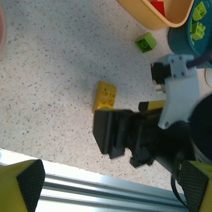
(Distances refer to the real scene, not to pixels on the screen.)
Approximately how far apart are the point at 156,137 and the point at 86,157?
17.2 cm

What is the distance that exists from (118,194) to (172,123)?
0.252 m

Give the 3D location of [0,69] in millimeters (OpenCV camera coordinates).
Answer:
(-152, -53, 249)

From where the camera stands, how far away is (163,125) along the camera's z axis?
0.591ft

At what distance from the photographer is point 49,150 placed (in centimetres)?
28.6

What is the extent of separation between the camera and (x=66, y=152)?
30.1 cm

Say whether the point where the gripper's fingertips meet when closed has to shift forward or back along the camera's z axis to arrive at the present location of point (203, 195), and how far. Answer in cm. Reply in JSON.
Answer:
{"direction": "back", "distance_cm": 2.3}

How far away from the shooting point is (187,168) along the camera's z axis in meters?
0.085

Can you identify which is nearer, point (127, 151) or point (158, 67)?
point (158, 67)

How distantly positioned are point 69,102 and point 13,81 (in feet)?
0.295

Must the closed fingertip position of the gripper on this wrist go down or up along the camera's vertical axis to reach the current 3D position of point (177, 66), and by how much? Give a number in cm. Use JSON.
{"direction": "up", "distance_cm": 7.4}

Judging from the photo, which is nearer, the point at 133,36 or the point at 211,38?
the point at 133,36

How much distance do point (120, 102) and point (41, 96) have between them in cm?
15.1

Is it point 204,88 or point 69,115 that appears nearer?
point 69,115

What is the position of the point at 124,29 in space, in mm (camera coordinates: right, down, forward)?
(38, -155, 348)

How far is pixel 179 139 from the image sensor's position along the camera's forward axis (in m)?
0.169

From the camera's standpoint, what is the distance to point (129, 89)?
14.17 inches

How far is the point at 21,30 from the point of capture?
0.851 feet

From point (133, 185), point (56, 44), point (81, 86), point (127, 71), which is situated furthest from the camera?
point (133, 185)

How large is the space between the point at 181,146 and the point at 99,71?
0.210 meters

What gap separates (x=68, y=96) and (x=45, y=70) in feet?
0.186

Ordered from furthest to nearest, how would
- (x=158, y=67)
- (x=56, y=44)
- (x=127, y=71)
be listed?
(x=127, y=71), (x=56, y=44), (x=158, y=67)

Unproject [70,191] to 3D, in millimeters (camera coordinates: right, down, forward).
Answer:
(-64, 154, 309)

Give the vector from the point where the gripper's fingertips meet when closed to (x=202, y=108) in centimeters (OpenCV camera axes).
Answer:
(6.2, -3.2, 2.2)

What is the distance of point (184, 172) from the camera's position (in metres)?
0.087

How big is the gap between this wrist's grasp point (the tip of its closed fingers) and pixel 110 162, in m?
0.264

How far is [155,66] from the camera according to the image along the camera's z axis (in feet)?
0.599
